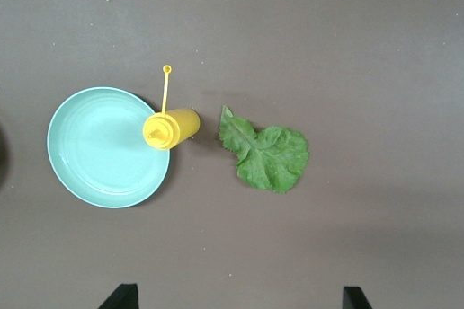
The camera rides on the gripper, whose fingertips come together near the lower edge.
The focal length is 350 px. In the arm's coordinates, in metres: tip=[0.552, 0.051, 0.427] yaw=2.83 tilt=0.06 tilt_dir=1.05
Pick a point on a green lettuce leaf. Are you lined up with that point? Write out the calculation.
Green lettuce leaf: pixel (273, 154)
Spot straight below the gripper: (260, 159)
Error right in the picture: about 0.022 m
Error up in the picture: about 0.008 m
Picture right, in the arm's axes = (cos(yaw), sin(yaw)) = (cos(2.83), sin(2.83)) = (-0.952, 0.307)
Picture up, in the arm's axes = (-sin(yaw), cos(yaw)) = (-0.307, -0.952)
Move = error right * picture right + error up * picture up = 0.022 * (-0.952, 0.307) + 0.008 * (-0.307, -0.952) = (-0.023, -0.001) m
Target = tip + move = (0.552, 0.051) + (-0.023, -0.001) = (0.529, 0.050) m
Distance to move = sqrt((-0.023)^2 + (-0.001)^2) = 0.023 m
Lined up (within 0.02 m)? 0.023 >= 0.02, so no
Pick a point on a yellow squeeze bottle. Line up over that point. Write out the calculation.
Yellow squeeze bottle: pixel (165, 129)
Spot straight below the gripper: (260, 159)
Error right in the picture: about -0.112 m
Error up in the picture: about 0.061 m
Picture right, in the arm's axes = (cos(yaw), sin(yaw)) = (cos(2.83), sin(2.83)) = (-0.952, 0.307)
Picture up, in the arm's axes = (-sin(yaw), cos(yaw)) = (-0.307, -0.952)
Move = error right * picture right + error up * picture up = -0.112 * (-0.952, 0.307) + 0.061 * (-0.307, -0.952) = (0.088, -0.092) m
Target = tip + move = (0.552, 0.051) + (0.088, -0.092) = (0.640, -0.041) m
Distance to move = sqrt(0.088^2 + (-0.092)^2) = 0.127 m
Lined up before moving (within 0.02 m)? 0.127 >= 0.02, so no
